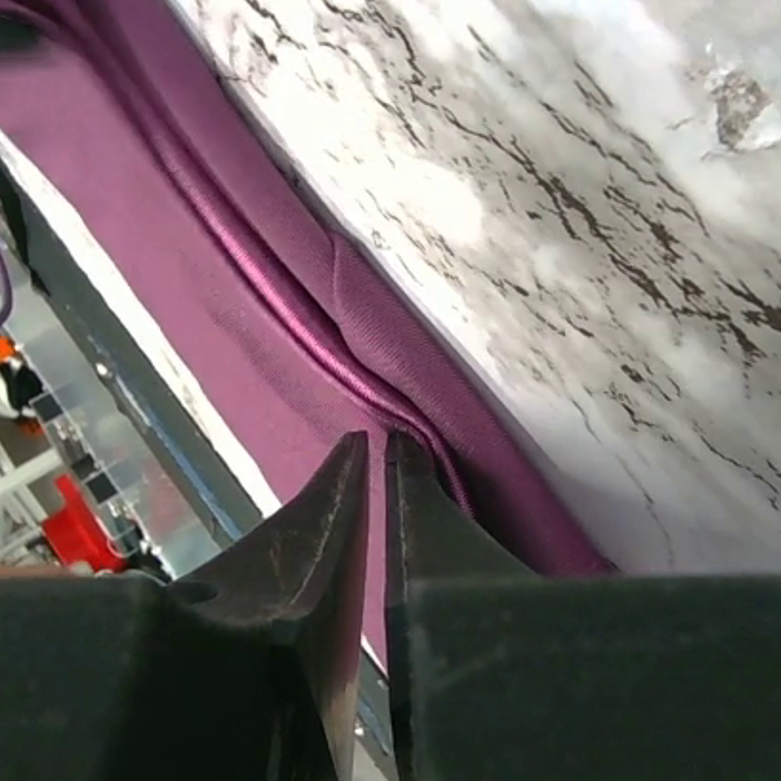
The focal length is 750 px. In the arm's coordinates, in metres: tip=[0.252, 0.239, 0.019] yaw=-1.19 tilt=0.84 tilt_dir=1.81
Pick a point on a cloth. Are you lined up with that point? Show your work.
Cloth: pixel (293, 333)
Where the gripper would land if lowered vertically: (415, 425)
Offset right in the image ~ -0.025 m
Offset up in the image ~ 0.015 m
Image right, in the arm's axes = (cos(yaw), sin(yaw)) = (cos(-1.19), sin(-1.19)) = (0.372, -0.928)
Image up, in the arm's axes = (-sin(yaw), cos(yaw)) = (0.928, 0.372)
Move = offset right * image right + offset up * image up = -0.025 * (0.372, -0.928) + 0.015 * (0.928, 0.372) = (0.005, 0.029) m
Goal = tip + move = (0.252, 0.239) + (0.005, 0.029) = (0.257, 0.268) m
Distance to move = sqrt(0.005**2 + 0.029**2) = 0.029 m
Lined up (within 0.02 m)? 0.029 >= 0.02, so no
